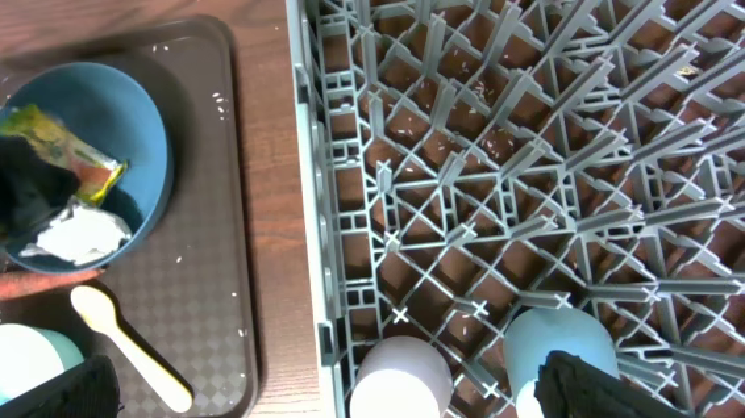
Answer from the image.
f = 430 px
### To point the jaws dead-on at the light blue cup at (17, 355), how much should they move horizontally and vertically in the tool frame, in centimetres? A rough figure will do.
30 centimetres left / 21 centimetres down

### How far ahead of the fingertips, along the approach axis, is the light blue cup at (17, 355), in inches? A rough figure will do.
10 inches

